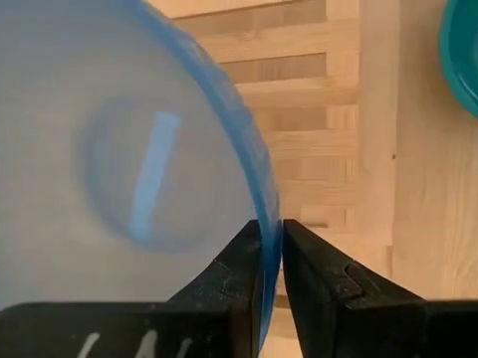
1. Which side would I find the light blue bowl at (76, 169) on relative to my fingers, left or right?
left
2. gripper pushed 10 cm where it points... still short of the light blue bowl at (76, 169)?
No.
